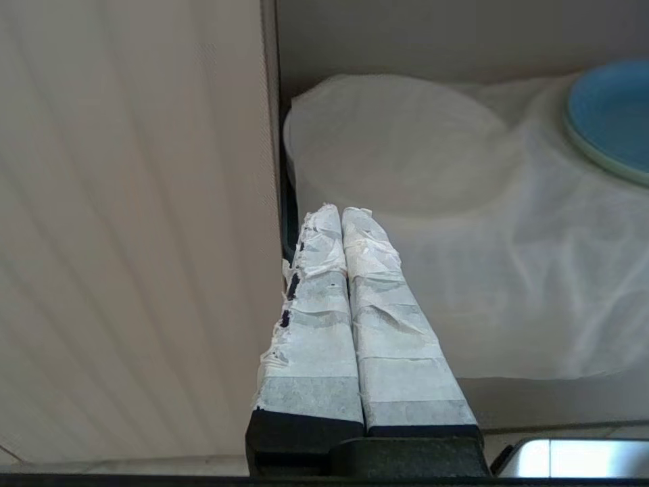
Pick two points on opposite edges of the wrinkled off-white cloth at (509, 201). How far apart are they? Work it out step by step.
Actual size ≈ 37.4 cm
Endpoints: (509, 376), (510, 82)
Apparent size = √((510 − 509)² + (376 − 82)²) = 294 px
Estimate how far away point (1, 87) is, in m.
0.232
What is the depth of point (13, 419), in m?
0.520
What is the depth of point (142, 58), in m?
0.224
